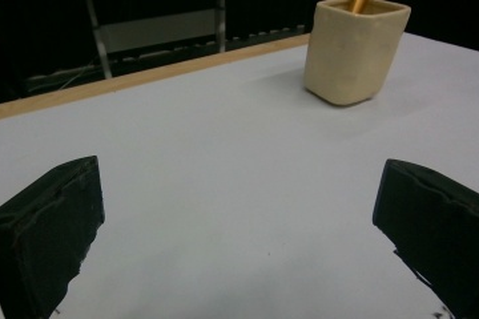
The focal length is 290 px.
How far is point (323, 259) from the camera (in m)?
0.209
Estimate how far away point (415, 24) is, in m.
1.210
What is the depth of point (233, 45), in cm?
237.1
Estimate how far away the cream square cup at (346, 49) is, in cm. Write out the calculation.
Actual size ≈ 10.3 cm
Endpoints: (308, 42), (393, 59)
Size in pixels = √((393 − 308)² + (59 − 42)²) = 87 px
Depth = focal length × actual size / size in pixels = 290 × 10.3 / 87 = 34.3 cm
